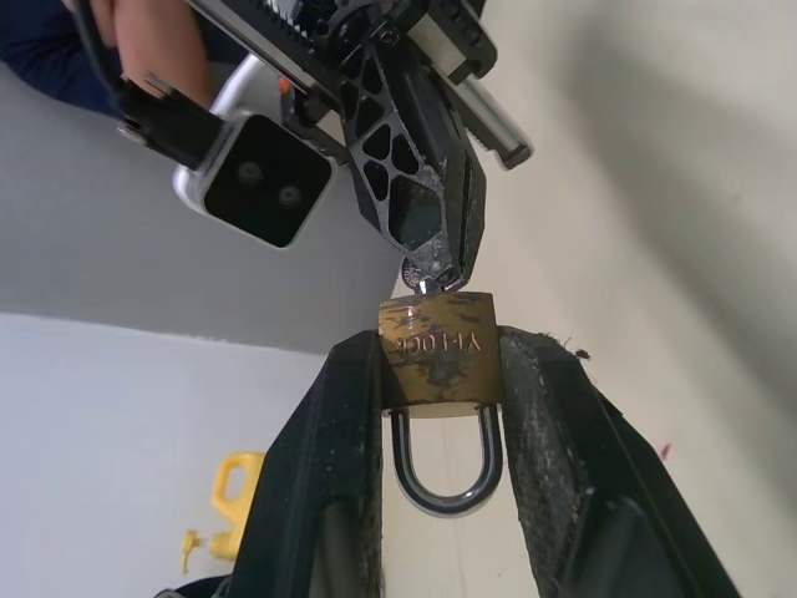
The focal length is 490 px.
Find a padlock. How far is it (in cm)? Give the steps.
Position in the image: (441, 349)
Edge pixels: (439, 294), (447, 515)
Span in the image = √((447 − 439)² + (515 − 294)²) = 221 px
Physical span ≈ 4.2 cm
Depth = focal length × physical span ÷ span in the image = 490 × 4.2 ÷ 221 = 9.3 cm
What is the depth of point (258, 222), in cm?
18.2
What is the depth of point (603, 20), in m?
0.24
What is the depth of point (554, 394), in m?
0.07
